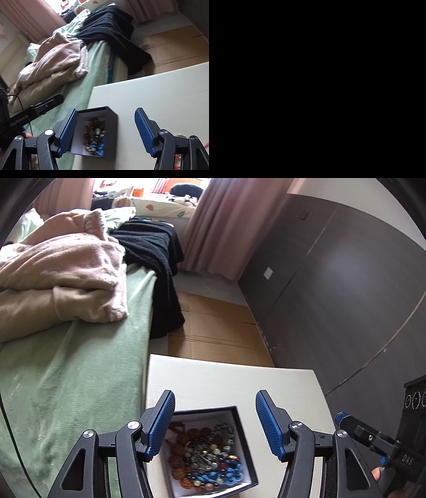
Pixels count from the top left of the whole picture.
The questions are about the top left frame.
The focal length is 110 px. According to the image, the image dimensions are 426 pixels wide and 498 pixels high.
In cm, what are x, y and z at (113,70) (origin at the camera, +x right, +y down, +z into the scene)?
(5.6, -8.6, 66.7)

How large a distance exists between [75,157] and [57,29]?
1285mm

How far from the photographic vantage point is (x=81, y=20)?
101.5 centimetres

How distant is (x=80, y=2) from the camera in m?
1.371

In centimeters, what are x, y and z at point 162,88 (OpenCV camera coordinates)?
(14.2, 1.1, 25.1)

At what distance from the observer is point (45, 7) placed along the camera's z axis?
4.165ft

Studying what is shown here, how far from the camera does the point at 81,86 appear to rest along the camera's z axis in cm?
44.6

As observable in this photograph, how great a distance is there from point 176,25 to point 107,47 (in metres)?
0.976

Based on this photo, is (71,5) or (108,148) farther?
(71,5)

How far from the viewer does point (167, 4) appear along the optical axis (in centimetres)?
98.1

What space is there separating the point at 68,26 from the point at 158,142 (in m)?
1.304

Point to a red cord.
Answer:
[208, 142]

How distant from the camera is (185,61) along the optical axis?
692 millimetres

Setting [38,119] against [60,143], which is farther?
[38,119]

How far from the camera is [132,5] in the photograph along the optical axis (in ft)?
3.656

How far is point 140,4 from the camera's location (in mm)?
1086

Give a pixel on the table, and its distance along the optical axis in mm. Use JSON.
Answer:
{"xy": [176, 94], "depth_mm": 220}

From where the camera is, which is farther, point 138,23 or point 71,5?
point 71,5

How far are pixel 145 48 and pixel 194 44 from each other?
500 mm
